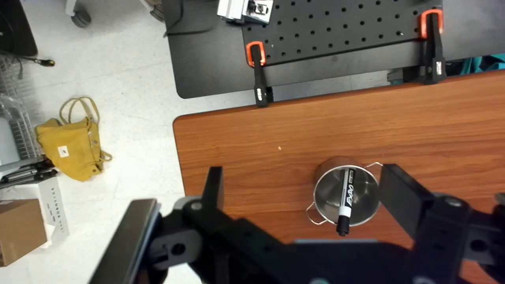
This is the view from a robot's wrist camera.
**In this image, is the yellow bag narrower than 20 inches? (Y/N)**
Y

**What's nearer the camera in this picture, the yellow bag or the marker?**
The marker is the nearer one.

